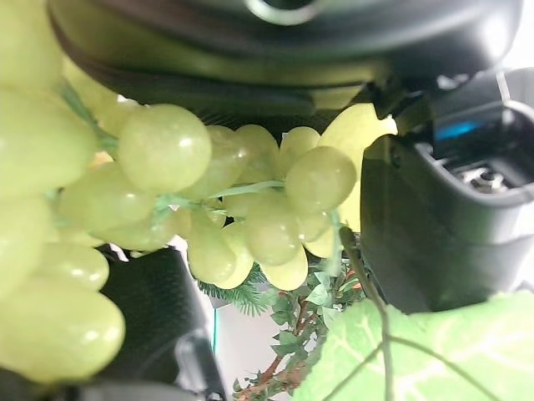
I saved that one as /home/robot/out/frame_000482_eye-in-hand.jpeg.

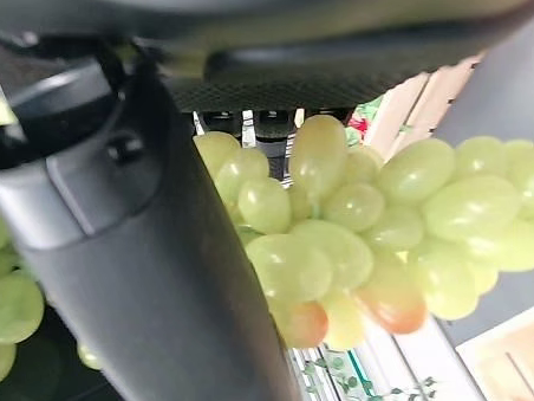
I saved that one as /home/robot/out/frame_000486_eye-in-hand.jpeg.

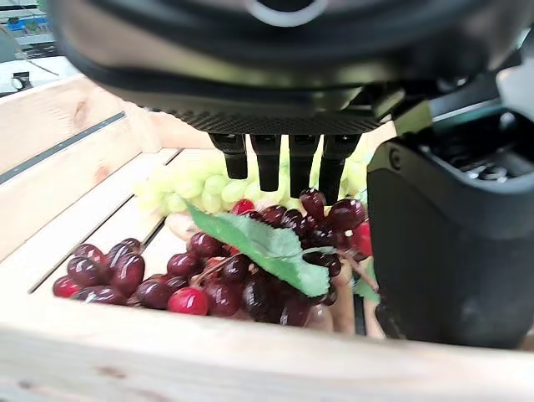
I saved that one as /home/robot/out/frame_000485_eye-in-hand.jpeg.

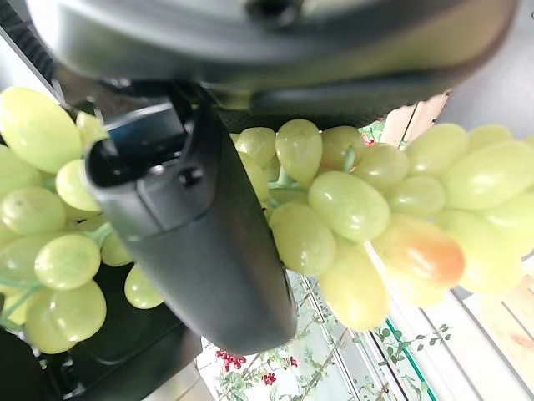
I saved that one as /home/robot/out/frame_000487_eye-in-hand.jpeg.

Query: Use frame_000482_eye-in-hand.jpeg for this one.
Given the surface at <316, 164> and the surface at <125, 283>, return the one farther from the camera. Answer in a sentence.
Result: Ranking the surface at <316, 164> and the surface at <125, 283> by depth, the farther comes out as the surface at <125, 283>.
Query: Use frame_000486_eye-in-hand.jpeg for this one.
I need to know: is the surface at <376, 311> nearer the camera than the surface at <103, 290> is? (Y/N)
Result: N
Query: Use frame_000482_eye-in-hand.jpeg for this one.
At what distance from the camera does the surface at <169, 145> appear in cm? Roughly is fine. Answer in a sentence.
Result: In camera coordinates, the surface at <169, 145> has a depth of 6 centimetres.
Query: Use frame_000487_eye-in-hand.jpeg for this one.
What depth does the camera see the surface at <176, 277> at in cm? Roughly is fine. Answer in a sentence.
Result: Seen from the camera, the surface at <176, 277> lies at a depth of 6 centimetres.
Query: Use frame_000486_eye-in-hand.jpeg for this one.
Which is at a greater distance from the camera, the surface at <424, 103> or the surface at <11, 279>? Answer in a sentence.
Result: Of the surface at <424, 103> and the surface at <11, 279>, the one with the larger depth is the surface at <424, 103>.
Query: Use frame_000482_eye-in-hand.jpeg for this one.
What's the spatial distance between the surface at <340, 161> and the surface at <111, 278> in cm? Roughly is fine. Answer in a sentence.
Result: The actual distance between the surface at <340, 161> and the surface at <111, 278> is close to 11 centimetres.
